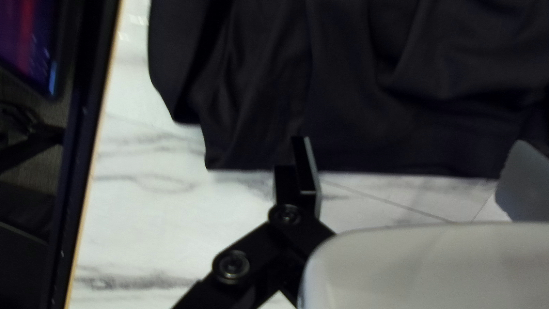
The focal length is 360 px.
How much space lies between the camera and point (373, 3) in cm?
20.1

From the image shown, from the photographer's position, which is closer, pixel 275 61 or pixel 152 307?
pixel 275 61

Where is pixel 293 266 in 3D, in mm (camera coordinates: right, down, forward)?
(5, 31, 101)

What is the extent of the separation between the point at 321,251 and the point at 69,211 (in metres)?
0.281

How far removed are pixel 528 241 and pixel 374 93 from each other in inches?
6.36

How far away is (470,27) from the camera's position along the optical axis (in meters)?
0.216

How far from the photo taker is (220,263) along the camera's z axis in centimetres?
9.2

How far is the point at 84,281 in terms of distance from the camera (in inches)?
12.66

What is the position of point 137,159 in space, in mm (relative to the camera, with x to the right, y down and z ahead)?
(-105, 4, 272)

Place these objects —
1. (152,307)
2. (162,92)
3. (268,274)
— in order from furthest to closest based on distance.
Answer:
(152,307) > (162,92) > (268,274)

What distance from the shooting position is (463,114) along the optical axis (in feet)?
0.828

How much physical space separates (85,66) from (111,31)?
0.104 ft

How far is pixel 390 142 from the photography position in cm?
25.5

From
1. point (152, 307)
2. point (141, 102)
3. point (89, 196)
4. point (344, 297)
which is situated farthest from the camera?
point (152, 307)

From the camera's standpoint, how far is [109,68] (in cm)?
24.2

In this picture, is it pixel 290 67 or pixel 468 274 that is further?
pixel 290 67

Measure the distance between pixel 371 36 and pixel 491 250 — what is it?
0.536ft

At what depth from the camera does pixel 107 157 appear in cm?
27.0

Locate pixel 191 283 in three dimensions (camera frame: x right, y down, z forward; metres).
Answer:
(-0.076, 0.117, 0.328)

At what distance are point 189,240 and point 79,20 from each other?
0.614 feet

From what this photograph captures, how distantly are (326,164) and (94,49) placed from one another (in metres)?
0.179

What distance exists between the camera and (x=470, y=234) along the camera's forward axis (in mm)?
78

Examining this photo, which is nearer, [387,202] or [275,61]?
[275,61]
